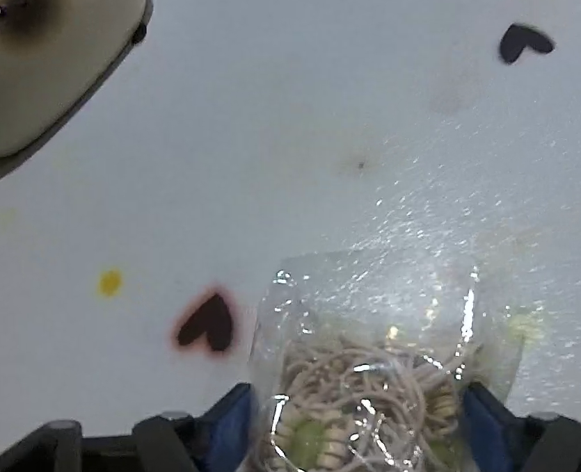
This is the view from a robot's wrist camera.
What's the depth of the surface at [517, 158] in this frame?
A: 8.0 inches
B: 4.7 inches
A: 8.0 inches

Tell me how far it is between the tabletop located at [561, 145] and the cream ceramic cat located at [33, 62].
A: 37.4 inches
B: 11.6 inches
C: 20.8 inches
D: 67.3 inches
B: 11.6 inches

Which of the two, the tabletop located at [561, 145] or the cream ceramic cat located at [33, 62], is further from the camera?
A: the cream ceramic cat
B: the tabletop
A: the cream ceramic cat

